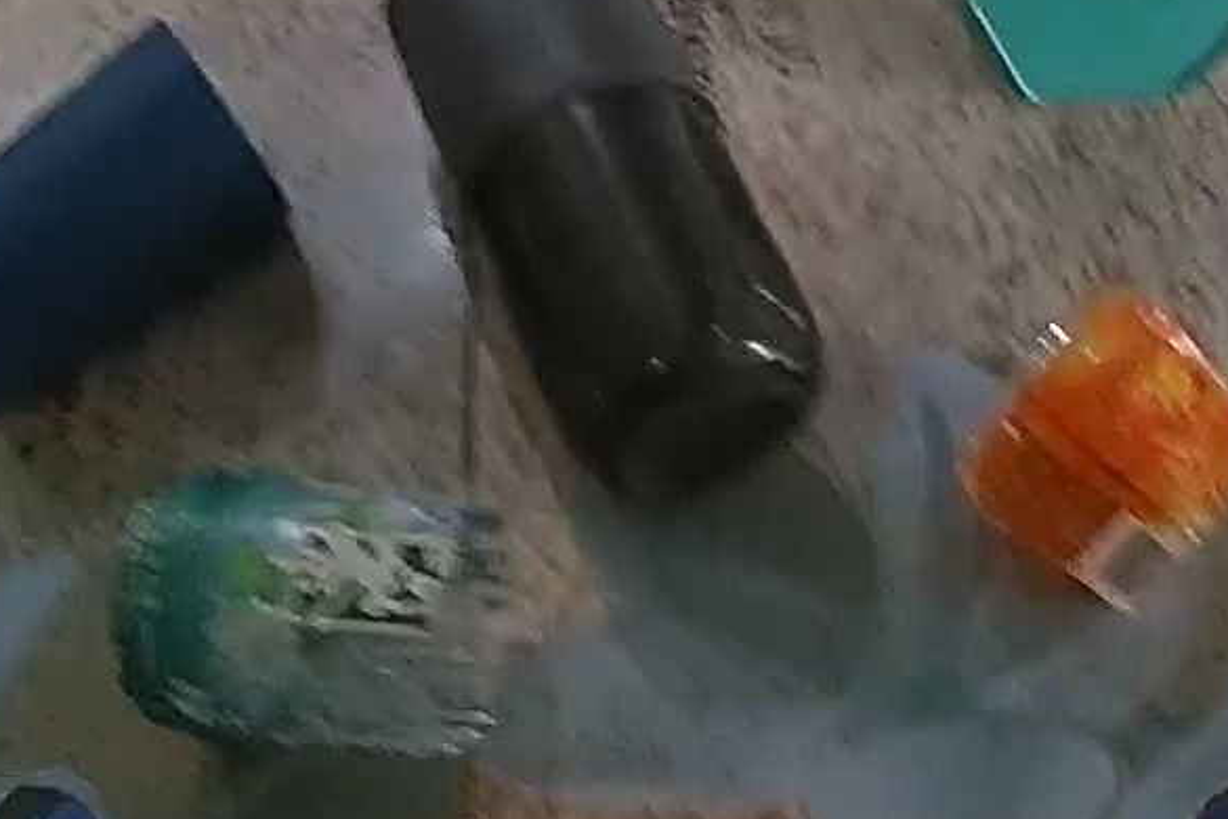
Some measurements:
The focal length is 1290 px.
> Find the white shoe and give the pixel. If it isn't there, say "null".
null
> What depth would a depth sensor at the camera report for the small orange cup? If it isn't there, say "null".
Somewhere near 26.4 cm.
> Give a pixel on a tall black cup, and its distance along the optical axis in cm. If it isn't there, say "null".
(603, 196), 30.0 cm
